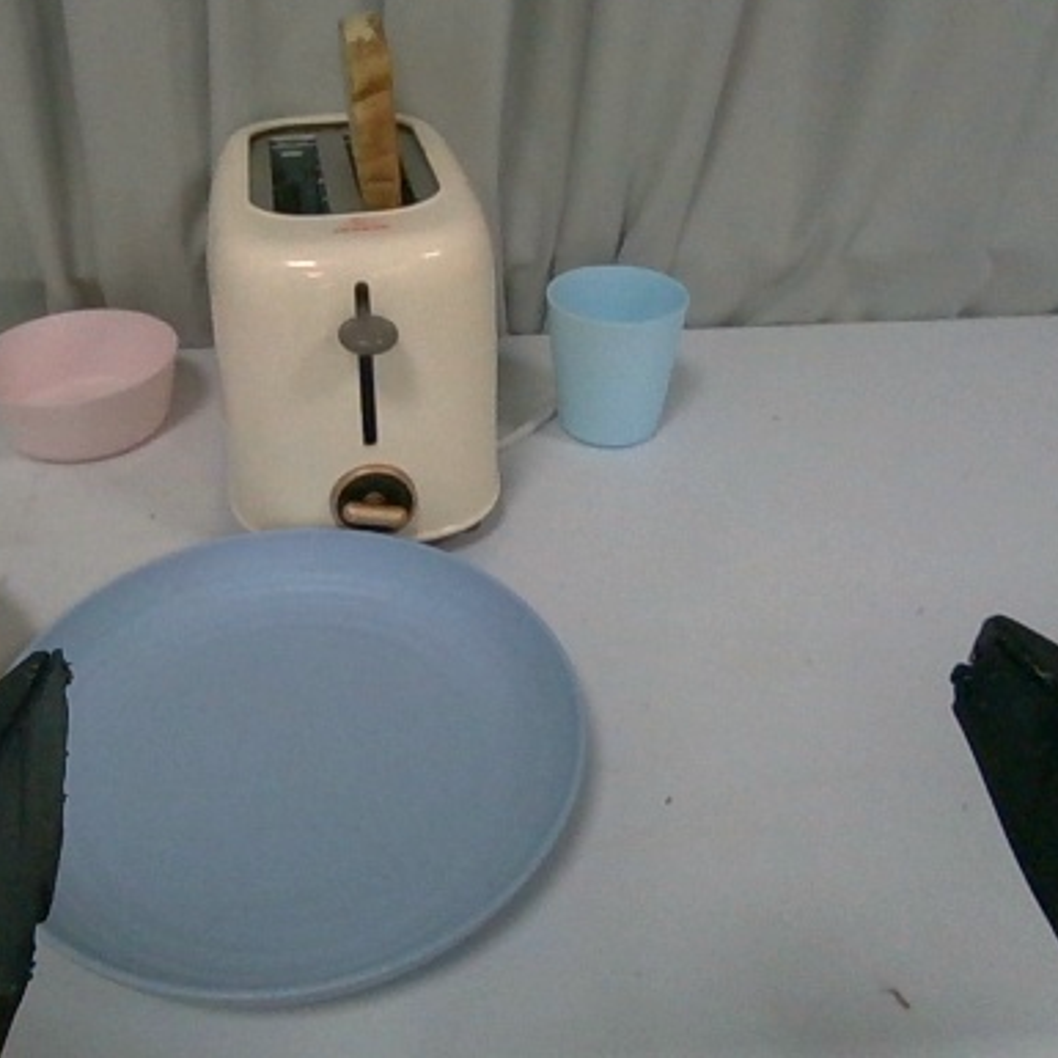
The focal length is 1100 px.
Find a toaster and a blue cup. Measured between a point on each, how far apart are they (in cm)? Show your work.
Toaster: at (355, 317), depth: about 45.6 cm
Blue cup: at (630, 355), depth: about 57.6 cm
Gap across the image: about 14.2 cm
Depth gap = 57.6 - 45.6 = 12.0 cm
Total distance = sqrt(gap across the image^2 + depth gap^2) = sqrt(14.2^2 + 12.0^2) = 18.6 cm
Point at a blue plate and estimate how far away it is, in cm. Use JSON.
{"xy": [322, 770], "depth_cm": 41.6}
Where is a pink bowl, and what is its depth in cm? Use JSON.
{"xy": [61, 419], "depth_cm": 59.3}
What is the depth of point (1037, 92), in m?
0.64
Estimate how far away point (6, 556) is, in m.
0.55
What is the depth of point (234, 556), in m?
0.50
